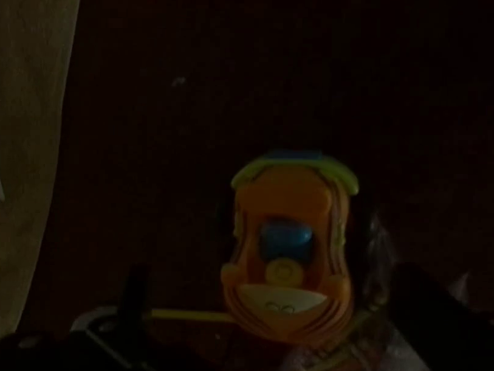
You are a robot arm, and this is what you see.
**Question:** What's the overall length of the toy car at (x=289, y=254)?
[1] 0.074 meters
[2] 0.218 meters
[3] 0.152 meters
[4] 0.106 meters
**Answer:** 4

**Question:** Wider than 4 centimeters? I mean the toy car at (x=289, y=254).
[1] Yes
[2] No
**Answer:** 1

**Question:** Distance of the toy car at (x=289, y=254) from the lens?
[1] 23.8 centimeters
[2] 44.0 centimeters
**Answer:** 1

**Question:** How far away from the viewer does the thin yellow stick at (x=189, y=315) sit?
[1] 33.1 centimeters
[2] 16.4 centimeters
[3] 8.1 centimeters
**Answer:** 1

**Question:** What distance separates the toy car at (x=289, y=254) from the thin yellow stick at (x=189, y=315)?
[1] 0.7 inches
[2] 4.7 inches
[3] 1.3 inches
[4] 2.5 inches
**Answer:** 2

